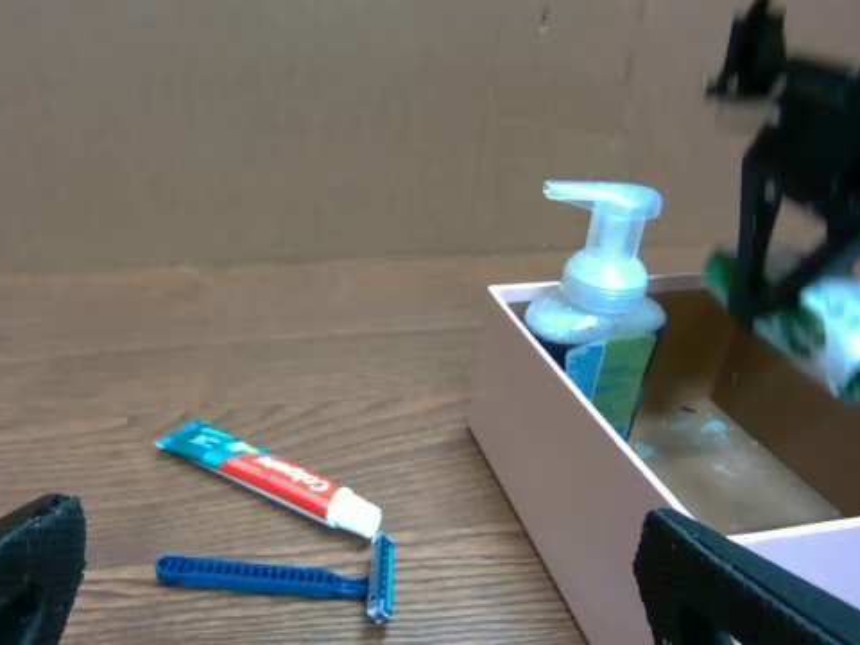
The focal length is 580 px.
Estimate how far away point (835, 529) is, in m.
0.186
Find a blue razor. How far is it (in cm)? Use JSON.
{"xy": [183, 572], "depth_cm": 27.4}
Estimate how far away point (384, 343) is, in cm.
47.7
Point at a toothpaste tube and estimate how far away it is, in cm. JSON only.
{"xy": [203, 445], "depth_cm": 34.7}
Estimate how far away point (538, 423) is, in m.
0.286
